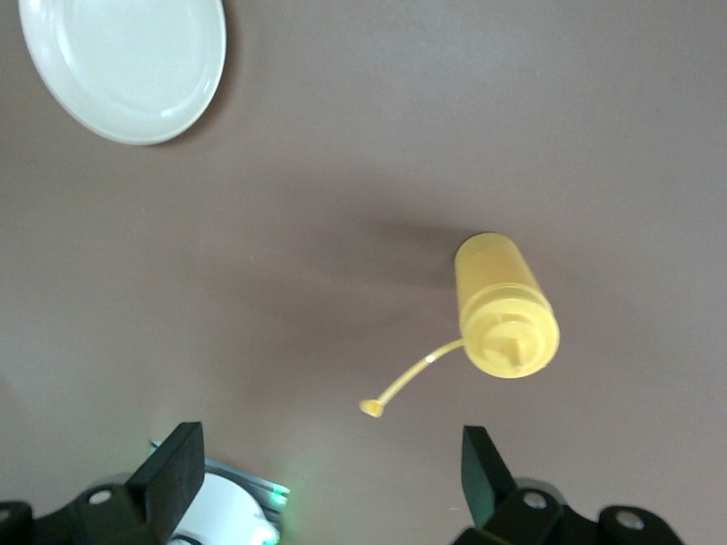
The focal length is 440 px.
Along the approach direction, how far must the gripper still advance to reach the yellow squeeze bottle seen at [506, 307]?
(a) 122 mm
(b) 59 mm
Answer:
a
For the TCP to reach the cream-white plate seen at [125, 63], what translation is needed in the TCP frame?
(a) 220 mm right / 233 mm up / 290 mm forward
(b) 220 mm right / 233 mm down / 290 mm forward
(c) 220 mm left / 233 mm down / 290 mm forward
(d) 220 mm left / 233 mm up / 290 mm forward
Answer:
d
Do we move right or left to line up with the yellow squeeze bottle seen at [506, 307]?
(a) left
(b) right
Answer:
b
